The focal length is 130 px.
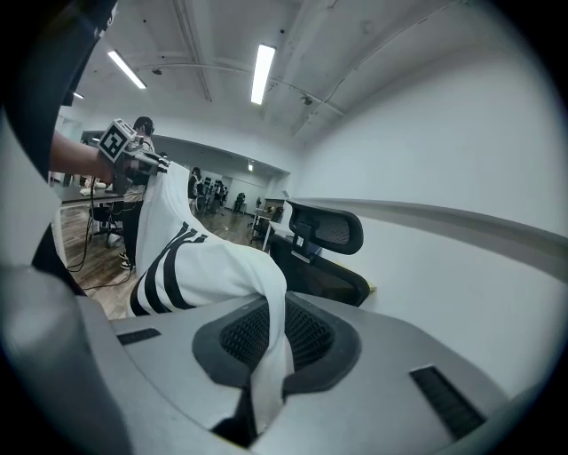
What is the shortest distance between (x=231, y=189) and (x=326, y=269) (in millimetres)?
6046

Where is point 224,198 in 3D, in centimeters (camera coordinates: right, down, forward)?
(-266.7, -129.8, 574.9)

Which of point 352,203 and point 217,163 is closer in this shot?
point 352,203

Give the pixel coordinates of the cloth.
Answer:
[267,355]

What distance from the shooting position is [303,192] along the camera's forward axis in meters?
2.867

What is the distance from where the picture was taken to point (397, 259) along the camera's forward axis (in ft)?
2.971

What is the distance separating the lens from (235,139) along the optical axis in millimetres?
3091

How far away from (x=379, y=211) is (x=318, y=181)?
1.390 metres

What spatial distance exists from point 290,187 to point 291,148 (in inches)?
44.35

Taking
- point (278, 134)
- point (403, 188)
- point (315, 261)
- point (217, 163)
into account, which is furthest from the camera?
point (217, 163)

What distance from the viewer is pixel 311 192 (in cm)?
250.2

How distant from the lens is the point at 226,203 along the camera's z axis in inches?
226.24

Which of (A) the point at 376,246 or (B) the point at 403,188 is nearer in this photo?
(B) the point at 403,188

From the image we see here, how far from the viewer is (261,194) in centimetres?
596.3

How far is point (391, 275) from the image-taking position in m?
0.914

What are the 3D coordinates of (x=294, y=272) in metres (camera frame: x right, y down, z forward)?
(0.047, 0.206, 0.596)

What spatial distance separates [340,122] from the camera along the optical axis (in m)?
1.956

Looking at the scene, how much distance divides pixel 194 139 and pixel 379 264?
4.544m
